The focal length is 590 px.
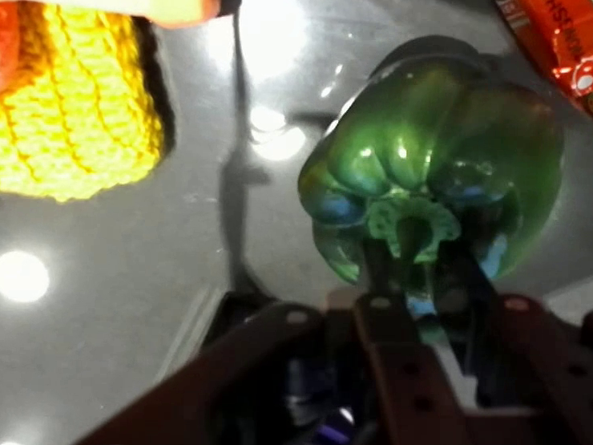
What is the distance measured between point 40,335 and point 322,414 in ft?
0.773

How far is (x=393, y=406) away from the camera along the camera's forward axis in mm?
88

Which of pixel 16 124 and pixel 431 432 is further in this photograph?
pixel 16 124

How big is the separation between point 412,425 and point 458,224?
0.080 meters

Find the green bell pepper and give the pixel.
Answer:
(440,139)

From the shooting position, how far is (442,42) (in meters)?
0.243

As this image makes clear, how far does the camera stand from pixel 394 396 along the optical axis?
9.1 cm

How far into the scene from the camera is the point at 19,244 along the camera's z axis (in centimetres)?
29.3

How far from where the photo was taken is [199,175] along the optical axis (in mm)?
273

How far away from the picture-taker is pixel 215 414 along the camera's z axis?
0.305 feet

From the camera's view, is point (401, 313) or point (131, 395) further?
point (131, 395)

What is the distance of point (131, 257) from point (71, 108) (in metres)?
0.080

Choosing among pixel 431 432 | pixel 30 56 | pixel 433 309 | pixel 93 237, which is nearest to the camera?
pixel 431 432

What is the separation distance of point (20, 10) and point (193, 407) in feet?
0.649

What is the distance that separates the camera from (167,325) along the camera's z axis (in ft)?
0.995

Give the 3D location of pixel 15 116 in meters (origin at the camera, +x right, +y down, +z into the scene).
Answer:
(-0.117, -0.044, 0.247)

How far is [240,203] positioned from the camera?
276mm

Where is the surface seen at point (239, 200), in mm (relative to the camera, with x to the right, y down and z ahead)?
(-27, -10, 276)
